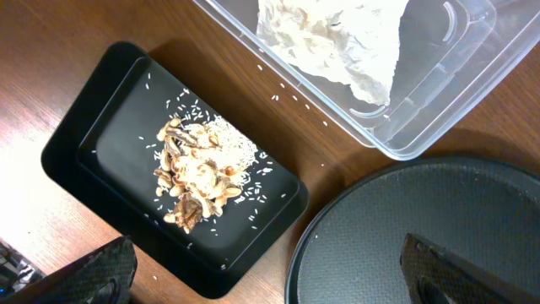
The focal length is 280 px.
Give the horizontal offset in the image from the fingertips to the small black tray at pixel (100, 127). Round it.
21 cm left.
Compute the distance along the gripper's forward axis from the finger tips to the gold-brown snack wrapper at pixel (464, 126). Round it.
Gold-brown snack wrapper not found.
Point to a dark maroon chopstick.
No dark maroon chopstick in view.
